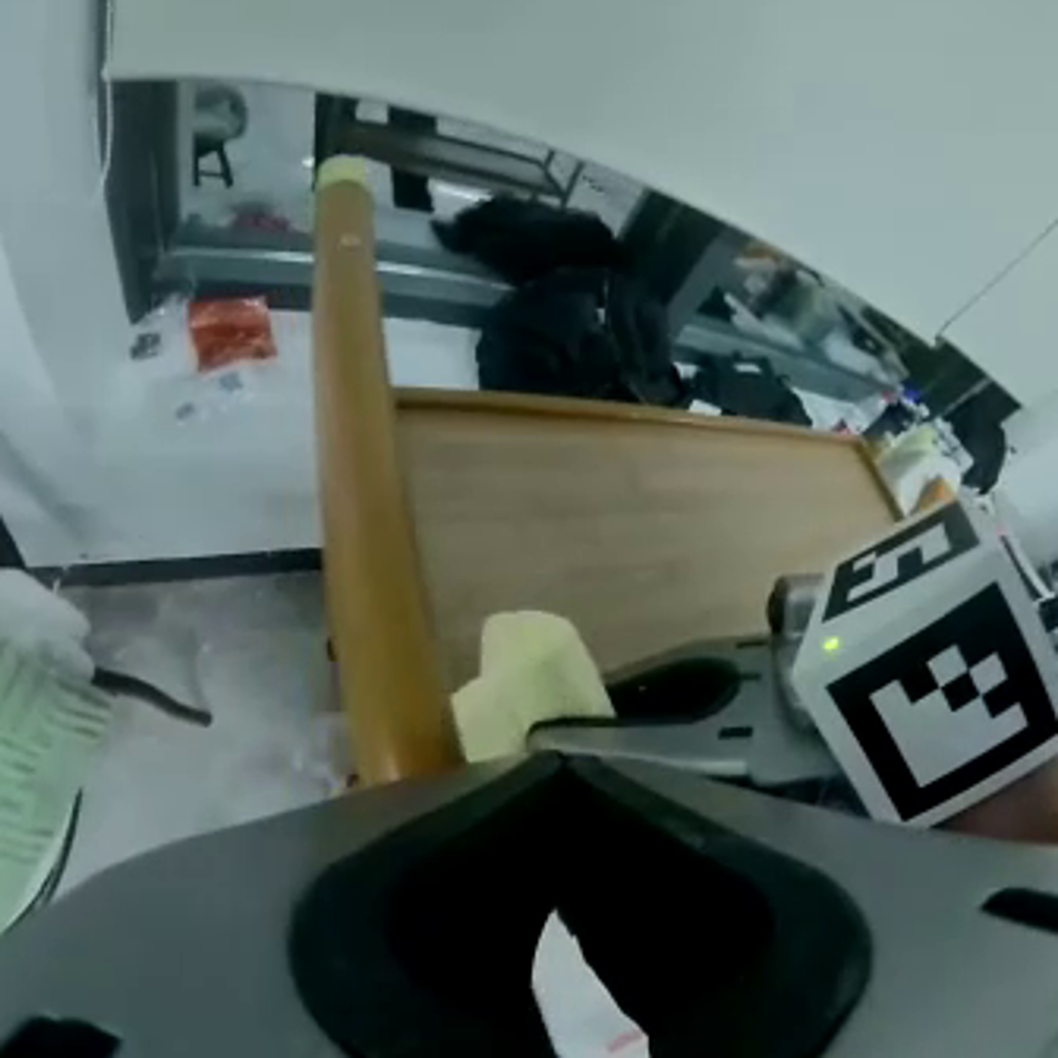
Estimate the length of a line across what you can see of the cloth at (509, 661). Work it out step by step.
Physical span ≈ 5.3 cm
Edges: (490, 615), (536, 725)
Span in the image = √((536 - 490)² + (725 - 615)²) = 119 px
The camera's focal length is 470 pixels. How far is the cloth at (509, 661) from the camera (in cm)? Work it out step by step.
Distance = focal length × physical span / span in the image = 470 × 5.3 / 119 = 20.9 cm
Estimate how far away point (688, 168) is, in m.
0.554
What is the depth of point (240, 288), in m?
0.605
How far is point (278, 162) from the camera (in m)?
1.508
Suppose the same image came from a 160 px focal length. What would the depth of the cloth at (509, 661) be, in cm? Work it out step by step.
Distance = focal length × physical span / span in the image = 160 × 5.3 / 119 = 7.1 cm
